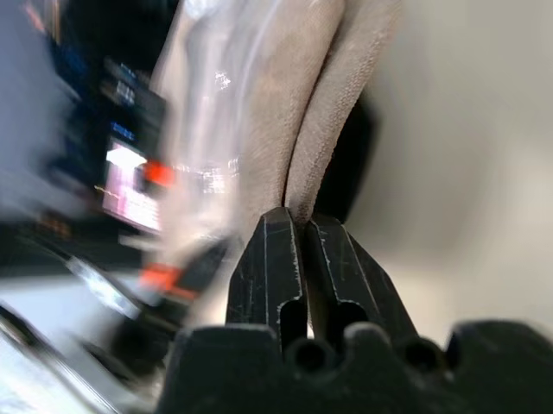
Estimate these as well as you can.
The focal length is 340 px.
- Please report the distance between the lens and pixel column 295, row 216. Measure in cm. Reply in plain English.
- Looking through the camera, pixel column 295, row 216 is about 9.3 centimetres away.
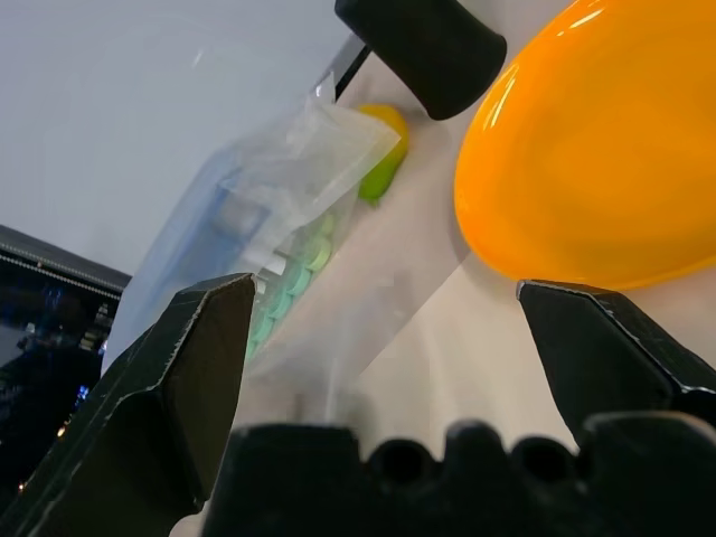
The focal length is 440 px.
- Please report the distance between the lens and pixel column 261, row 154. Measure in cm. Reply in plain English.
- Looking through the camera, pixel column 261, row 154 is about 37.2 centimetres away.
